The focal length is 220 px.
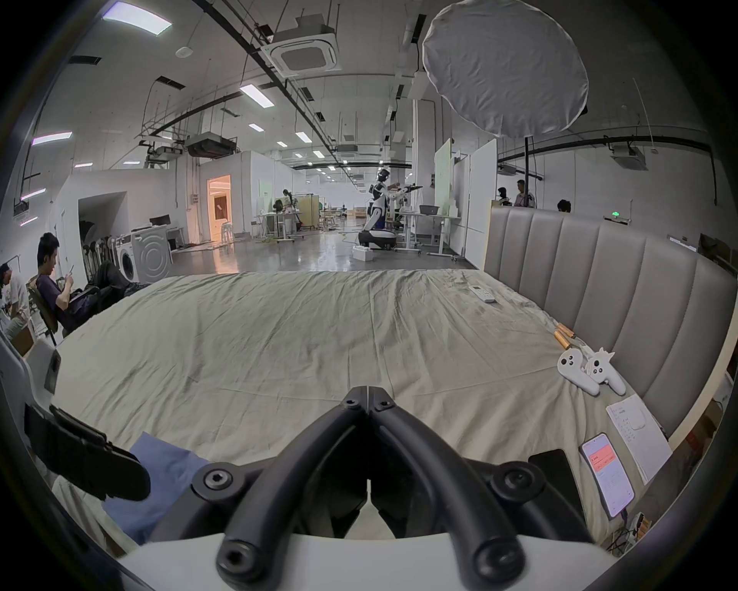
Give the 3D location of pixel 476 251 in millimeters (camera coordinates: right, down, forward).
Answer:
(1530, -634, 2827)

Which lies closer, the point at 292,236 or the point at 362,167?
the point at 292,236

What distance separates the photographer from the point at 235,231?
6.20 meters

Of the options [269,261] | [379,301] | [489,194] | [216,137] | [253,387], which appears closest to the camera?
[253,387]

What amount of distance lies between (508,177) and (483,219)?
7039 millimetres

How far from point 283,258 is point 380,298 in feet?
11.25

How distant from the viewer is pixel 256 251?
4.36 meters

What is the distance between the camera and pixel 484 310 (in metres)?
0.64

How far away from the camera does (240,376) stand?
1.185ft

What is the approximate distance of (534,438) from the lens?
0.23m

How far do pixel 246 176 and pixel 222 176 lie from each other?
979 millimetres

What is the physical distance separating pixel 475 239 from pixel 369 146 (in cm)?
596.2

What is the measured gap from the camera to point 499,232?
0.87 m

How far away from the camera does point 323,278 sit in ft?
3.05

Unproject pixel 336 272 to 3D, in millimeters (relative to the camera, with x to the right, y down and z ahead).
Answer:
(-153, -110, 1009)

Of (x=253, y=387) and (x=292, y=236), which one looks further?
(x=292, y=236)

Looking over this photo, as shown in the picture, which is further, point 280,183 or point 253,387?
point 280,183

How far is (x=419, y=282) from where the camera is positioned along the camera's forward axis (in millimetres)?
879

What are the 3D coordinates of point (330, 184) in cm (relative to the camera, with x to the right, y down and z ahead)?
(-129.4, -374.1, 668.5)

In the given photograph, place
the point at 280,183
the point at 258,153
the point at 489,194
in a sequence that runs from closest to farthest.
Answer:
the point at 489,194 → the point at 258,153 → the point at 280,183

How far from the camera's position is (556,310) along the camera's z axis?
1.787 feet

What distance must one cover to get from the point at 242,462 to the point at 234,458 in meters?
0.01

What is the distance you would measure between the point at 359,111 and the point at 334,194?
3161mm
